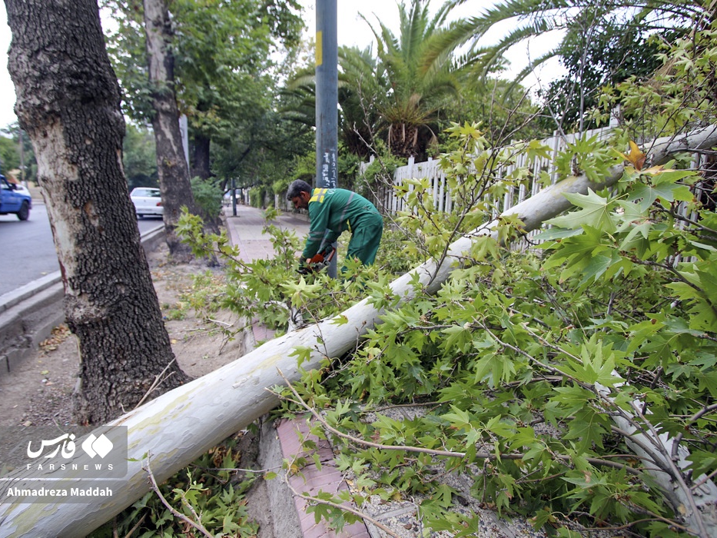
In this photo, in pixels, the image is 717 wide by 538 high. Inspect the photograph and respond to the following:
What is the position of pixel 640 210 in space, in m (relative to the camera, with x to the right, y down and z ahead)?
(0.70, -0.15, 1.00)

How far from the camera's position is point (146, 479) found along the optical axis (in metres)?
2.12

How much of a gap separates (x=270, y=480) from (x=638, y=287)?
8.41ft

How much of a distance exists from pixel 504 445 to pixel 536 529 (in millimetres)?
298

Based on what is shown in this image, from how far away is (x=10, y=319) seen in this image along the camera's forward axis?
15.0ft

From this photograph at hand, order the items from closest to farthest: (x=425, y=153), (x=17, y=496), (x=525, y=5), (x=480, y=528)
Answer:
1. (x=480, y=528)
2. (x=17, y=496)
3. (x=525, y=5)
4. (x=425, y=153)

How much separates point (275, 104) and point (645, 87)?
18930 millimetres

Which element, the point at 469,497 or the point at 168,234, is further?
the point at 168,234

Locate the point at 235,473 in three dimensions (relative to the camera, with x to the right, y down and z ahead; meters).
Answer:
(-0.78, 1.31, 2.66)

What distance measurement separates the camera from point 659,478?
148 cm

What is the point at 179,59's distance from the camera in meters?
9.32

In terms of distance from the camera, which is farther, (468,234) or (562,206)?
(562,206)

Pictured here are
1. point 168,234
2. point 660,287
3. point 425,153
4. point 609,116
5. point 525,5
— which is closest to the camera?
point 660,287

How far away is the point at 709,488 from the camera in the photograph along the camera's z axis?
4.37ft

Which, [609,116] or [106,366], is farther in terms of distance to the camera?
[609,116]

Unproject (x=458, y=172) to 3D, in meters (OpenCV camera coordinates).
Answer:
(0.57, -0.55, 2.33)

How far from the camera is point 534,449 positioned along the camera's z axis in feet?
4.58

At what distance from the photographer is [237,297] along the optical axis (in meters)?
3.68

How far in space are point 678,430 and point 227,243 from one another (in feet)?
10.2

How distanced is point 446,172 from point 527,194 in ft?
11.5

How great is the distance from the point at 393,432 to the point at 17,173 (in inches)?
2484

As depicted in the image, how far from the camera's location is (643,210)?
100cm

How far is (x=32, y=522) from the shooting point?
6.20 feet
